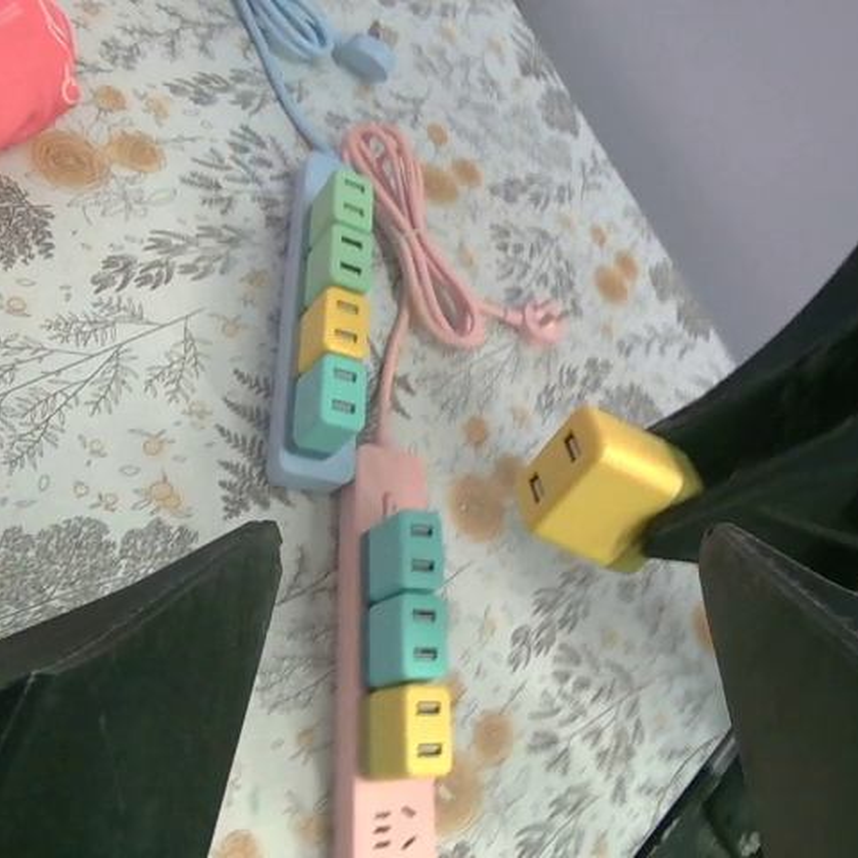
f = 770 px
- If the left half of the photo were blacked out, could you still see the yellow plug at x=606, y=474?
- yes
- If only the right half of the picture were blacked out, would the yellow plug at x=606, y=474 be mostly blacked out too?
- yes
